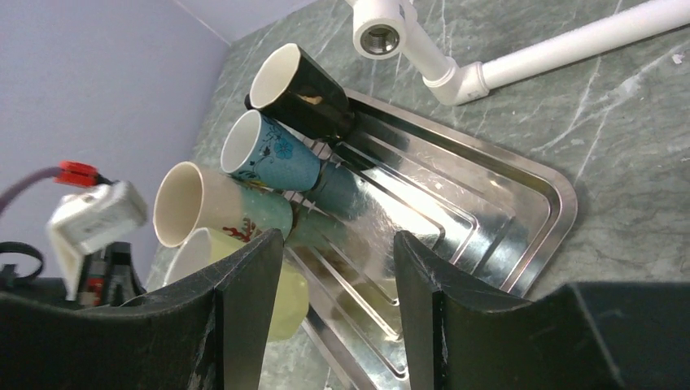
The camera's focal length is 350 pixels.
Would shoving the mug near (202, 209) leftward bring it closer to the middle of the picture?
no
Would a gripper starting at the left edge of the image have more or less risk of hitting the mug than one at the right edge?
more
